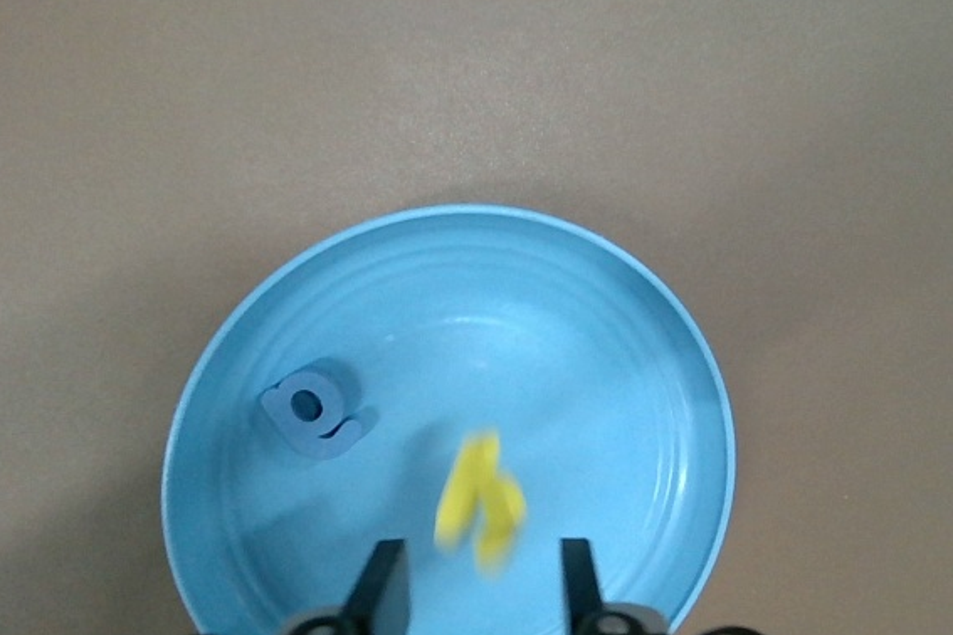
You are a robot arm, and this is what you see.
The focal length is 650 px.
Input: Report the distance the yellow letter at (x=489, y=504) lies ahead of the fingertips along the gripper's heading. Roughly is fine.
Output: ~3 inches
